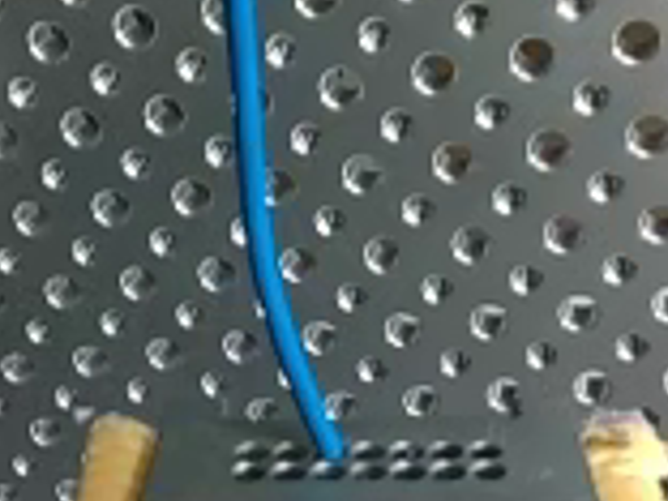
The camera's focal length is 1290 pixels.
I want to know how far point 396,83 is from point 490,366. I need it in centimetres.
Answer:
It's about 7 centimeters.
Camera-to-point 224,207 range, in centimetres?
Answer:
Approximately 29 centimeters.
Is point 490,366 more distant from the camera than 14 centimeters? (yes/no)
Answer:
yes
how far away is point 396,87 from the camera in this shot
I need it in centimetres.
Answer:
26 centimeters, roughly.
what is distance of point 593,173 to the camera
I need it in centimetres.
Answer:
Estimated at 26 centimeters.
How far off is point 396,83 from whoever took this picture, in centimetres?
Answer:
26 centimeters.
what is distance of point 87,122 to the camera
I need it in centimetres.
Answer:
Its depth is about 29 centimeters.
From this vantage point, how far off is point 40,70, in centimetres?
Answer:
Approximately 28 centimeters.
